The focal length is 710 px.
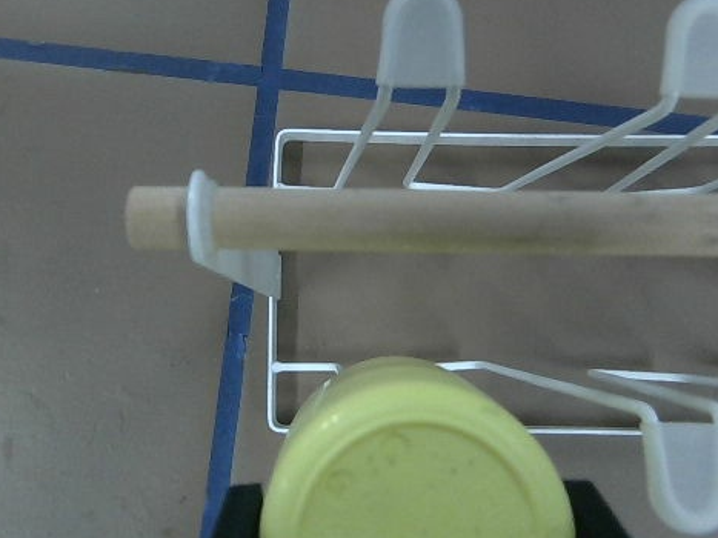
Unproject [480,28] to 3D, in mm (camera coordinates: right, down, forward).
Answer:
(57, -113, 332)

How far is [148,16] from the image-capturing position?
33.3 centimetres

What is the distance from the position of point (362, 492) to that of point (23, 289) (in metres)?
0.242

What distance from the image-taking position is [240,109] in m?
0.328

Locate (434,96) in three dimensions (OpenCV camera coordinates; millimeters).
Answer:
(35, -81, 330)

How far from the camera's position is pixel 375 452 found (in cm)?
13.4

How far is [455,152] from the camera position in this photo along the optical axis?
327 mm

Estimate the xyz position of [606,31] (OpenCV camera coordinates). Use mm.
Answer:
(116, -112, 331)

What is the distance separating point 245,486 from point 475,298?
0.614 ft

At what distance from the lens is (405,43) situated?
168 millimetres

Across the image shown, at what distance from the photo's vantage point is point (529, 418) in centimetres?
31.4

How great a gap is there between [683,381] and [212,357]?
20.9 centimetres

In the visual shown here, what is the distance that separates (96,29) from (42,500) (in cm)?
21.5

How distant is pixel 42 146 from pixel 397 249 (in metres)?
0.239

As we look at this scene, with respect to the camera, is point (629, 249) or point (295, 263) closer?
point (629, 249)

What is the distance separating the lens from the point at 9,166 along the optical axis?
326 mm

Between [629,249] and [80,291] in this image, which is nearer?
[629,249]

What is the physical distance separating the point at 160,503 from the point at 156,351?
0.216 feet

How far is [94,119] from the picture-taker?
0.328 metres

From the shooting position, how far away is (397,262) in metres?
0.321

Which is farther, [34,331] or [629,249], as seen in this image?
[34,331]
